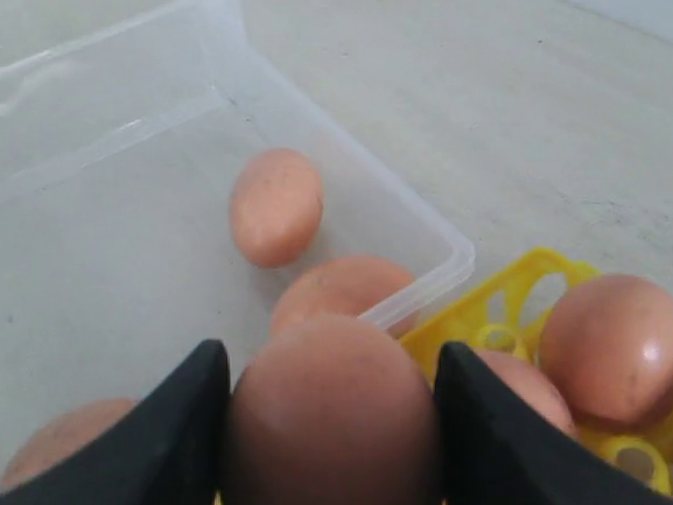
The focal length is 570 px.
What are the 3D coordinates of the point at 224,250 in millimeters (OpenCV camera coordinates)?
(-56, 0, 282)

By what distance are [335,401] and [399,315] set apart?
9.2 centimetres

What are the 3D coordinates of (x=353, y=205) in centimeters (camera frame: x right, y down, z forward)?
(0.7, -2.0, 25.2)

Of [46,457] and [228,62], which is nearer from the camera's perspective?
[46,457]

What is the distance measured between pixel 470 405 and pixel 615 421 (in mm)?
97

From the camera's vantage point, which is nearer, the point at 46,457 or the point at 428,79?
the point at 46,457

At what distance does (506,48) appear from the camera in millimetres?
378

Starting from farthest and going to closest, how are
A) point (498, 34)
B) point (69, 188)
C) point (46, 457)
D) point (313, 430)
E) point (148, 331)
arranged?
1. point (498, 34)
2. point (69, 188)
3. point (148, 331)
4. point (46, 457)
5. point (313, 430)

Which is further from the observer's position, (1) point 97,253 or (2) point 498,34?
(2) point 498,34

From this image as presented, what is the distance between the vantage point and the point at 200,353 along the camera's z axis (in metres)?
0.108

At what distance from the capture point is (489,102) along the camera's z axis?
0.343 metres

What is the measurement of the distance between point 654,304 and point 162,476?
0.458ft

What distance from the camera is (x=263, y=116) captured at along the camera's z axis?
1.024 feet

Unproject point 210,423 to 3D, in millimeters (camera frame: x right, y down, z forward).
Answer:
(-22, 31, 102)

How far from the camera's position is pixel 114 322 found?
0.259 m

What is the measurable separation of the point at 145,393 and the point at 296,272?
8.3 cm

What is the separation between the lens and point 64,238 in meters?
0.299

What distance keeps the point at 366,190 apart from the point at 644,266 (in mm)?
129

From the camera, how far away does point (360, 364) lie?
0.321ft

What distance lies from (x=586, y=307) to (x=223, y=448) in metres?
0.116

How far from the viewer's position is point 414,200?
0.207 metres

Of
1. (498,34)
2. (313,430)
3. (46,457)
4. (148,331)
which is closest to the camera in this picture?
(313,430)

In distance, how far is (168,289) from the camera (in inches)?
10.56
